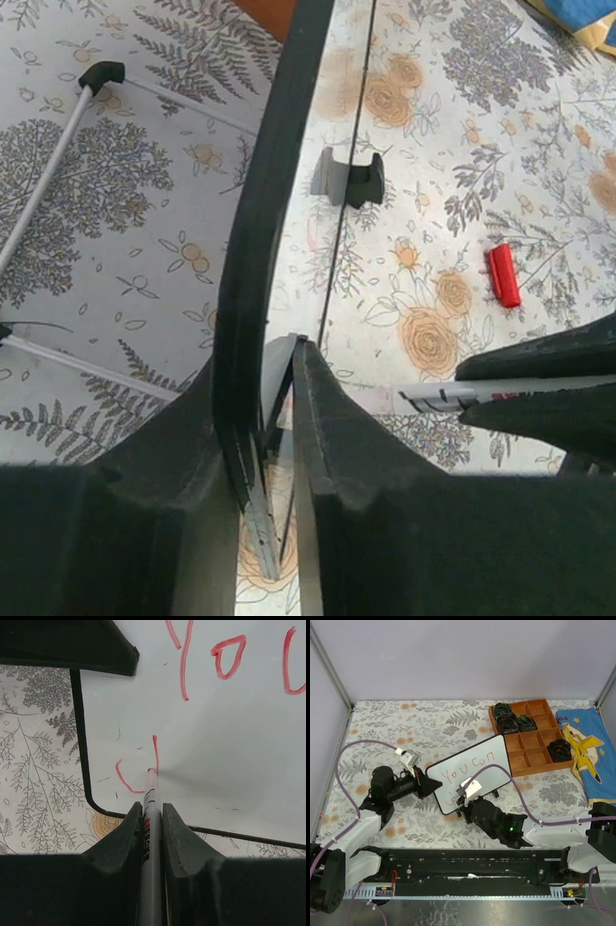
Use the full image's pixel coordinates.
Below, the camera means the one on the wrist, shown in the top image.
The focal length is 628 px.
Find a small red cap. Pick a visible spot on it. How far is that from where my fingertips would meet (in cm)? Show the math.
Where the fingertips would meet: at (268, 352), depth ≈ 14.9 cm
Small red cap: at (503, 274), depth ≈ 39.5 cm
Ahead = object depth - fingertip depth = 39.5 - 14.9 = 24.6 cm
Right of the fingertips ≈ 14.5 cm
Down from the fingertips ≈ -1.8 cm
Total distance = sqrt(ahead^2 + right^2 + down^2) = sqrt(24.6^2 + 14.5^2 + (-1.8)^2) = 28.6 cm
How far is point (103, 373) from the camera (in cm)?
26.1
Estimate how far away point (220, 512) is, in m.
0.086
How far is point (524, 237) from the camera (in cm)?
43.2
